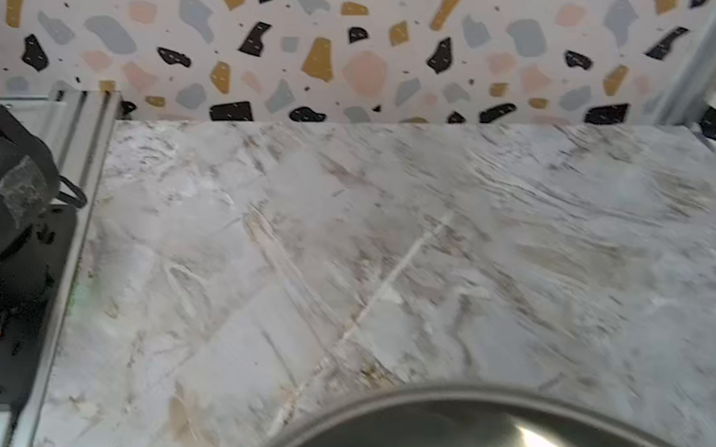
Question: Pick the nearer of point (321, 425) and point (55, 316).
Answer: Point (321, 425)

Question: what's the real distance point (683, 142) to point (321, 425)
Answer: 0.680 m

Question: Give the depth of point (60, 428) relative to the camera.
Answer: 0.331 m

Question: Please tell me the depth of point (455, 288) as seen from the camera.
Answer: 0.496 m

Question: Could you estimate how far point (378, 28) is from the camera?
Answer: 0.654 m

